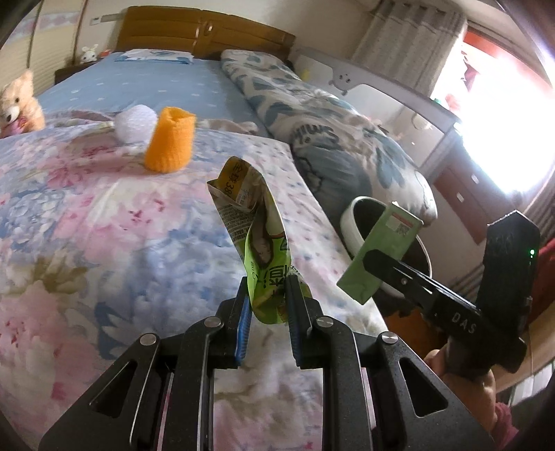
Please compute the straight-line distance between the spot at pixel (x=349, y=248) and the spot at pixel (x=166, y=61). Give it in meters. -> 1.797 m
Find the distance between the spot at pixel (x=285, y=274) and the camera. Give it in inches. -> 4.7 in
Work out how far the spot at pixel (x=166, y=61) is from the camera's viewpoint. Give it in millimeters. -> 1136 mm
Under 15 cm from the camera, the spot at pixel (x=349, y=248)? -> no
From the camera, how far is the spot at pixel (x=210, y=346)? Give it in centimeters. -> 6.9 cm
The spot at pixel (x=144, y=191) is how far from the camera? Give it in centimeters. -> 22.1 cm
